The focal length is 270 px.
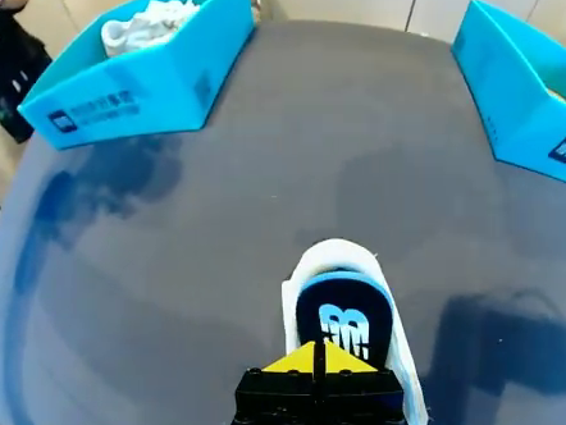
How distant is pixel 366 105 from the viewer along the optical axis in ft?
1.110

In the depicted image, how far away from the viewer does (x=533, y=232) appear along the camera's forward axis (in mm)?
240

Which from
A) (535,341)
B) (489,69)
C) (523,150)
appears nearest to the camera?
(535,341)

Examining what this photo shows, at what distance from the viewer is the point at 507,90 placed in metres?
0.242

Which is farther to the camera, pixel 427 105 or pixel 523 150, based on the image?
pixel 427 105

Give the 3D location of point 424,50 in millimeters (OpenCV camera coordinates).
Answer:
(254, -325, 401)

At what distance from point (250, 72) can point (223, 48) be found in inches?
2.44

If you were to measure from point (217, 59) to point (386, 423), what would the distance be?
0.425m

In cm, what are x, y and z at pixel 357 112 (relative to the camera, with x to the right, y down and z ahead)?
(9.5, -13.7, 33.4)

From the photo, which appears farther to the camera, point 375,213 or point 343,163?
point 343,163

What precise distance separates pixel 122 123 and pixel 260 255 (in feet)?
0.951

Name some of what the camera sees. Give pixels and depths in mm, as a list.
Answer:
- dark insole (343, 312): 136 mm

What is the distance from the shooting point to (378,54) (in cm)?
39.3

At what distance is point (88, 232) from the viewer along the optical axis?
0.305 metres

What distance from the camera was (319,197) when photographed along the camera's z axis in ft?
0.937

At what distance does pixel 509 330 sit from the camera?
198 millimetres

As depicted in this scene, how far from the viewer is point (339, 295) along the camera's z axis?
132 mm

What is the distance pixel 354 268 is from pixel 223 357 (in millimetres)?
172
